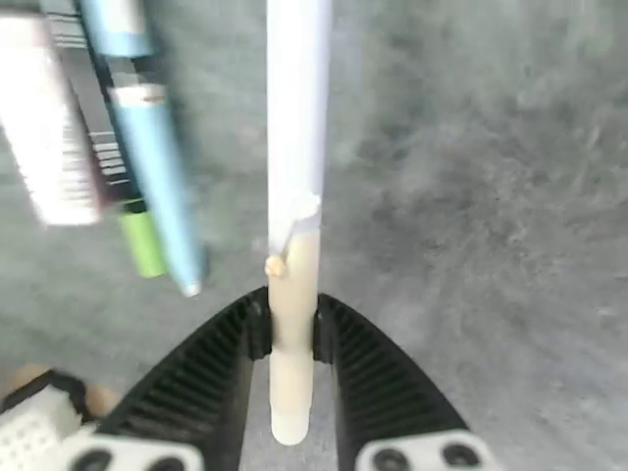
> In this photo, does the point at [21, 372] lie less than 400 millimetres from the point the shot was taken from? Write 1 for yes and 0 for no.
1
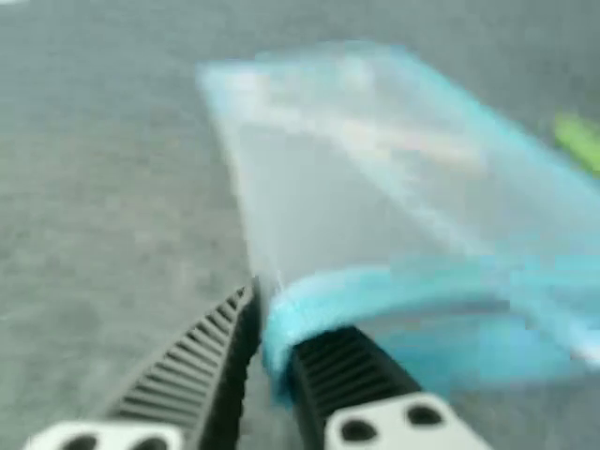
> In this photo, does the point at [502, 46] lie less than 210 millimetres from the point the shot was taken from? Write 1 for yes and 0 for no.
0
